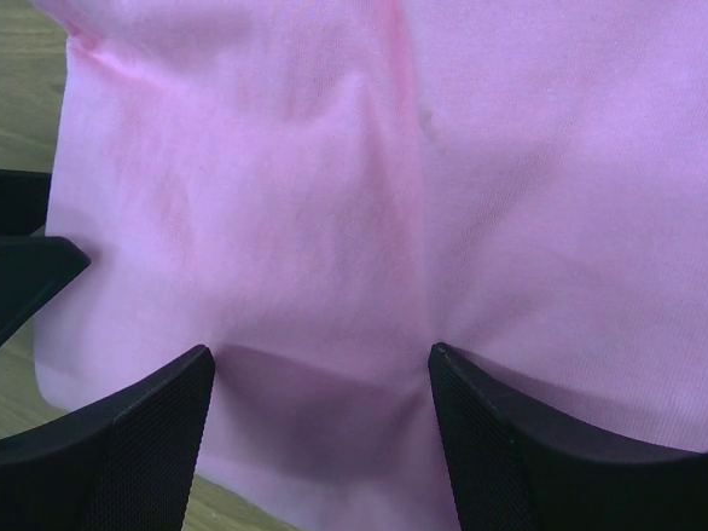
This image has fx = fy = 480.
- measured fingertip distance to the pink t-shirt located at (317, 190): 51 mm
